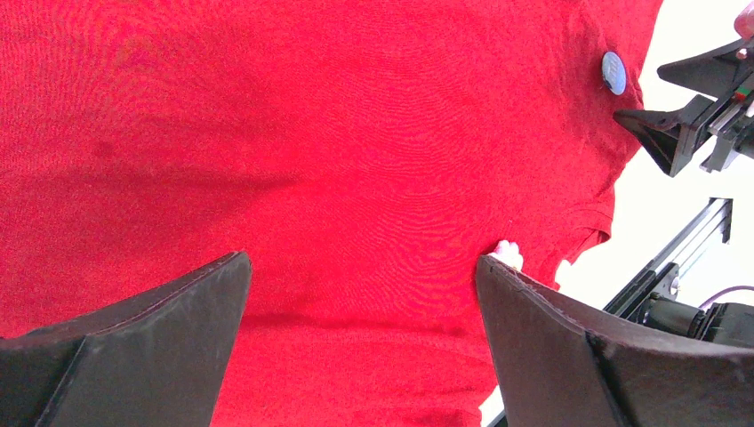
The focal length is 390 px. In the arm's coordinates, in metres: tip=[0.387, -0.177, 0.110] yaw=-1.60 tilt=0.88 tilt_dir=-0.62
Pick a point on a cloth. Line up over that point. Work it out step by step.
Cloth: at (349, 138)
Going straight down, the gripper lands at: (279, 221)
Error right in the image ≈ 0.047 m
Error up in the image ≈ 0.048 m
Image right, in the arm's axes = (cos(yaw), sin(yaw)) = (cos(-1.60), sin(-1.60)) = (-0.029, -1.000)
Image up, in the arm's axes = (-sin(yaw), cos(yaw)) = (1.000, -0.029)
Move = error right × image right + error up × image up = 0.047 × (-0.029, -1.000) + 0.048 × (1.000, -0.029) = (0.047, -0.048) m
New position = tip + move = (0.387, -0.177) + (0.047, -0.048) = (0.434, -0.225) m
Length of the move = √(0.047² + (-0.048)²) = 0.067 m
Lined up already (within 0.02 m)? 0.067 ≥ 0.02, so no
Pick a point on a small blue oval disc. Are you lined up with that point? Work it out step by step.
Small blue oval disc: at (613, 70)
Going straight down, the gripper lands at: (279, 221)
Error right in the image ≈ 0.337 m
Error up in the image ≈ 0.118 m
Image right, in the arm's axes = (cos(yaw), sin(yaw)) = (cos(-1.60), sin(-1.60)) = (-0.029, -1.000)
Image up, in the arm's axes = (-sin(yaw), cos(yaw)) = (1.000, -0.029)
Move = error right × image right + error up × image up = 0.337 × (-0.029, -1.000) + 0.118 × (1.000, -0.029) = (0.108, -0.340) m
New position = tip + move = (0.387, -0.177) + (0.108, -0.340) = (0.495, -0.517) m
Length of the move = √(0.108² + (-0.340)²) = 0.357 m
Lined up (within 0.02 m)? 0.357 ≥ 0.02, so no
